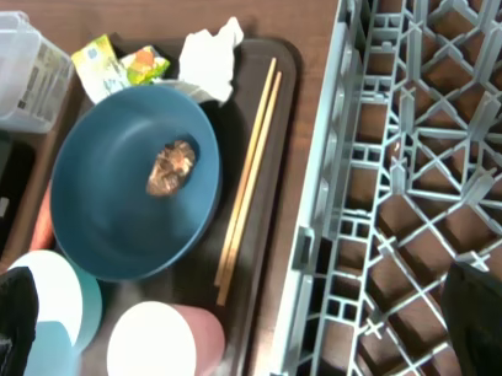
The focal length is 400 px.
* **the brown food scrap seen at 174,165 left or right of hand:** left
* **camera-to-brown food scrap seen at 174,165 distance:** 415 mm
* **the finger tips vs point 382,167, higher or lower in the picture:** lower
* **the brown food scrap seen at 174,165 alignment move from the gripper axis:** 70 mm to the left, 113 mm down
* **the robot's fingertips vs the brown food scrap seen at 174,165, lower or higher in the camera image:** lower
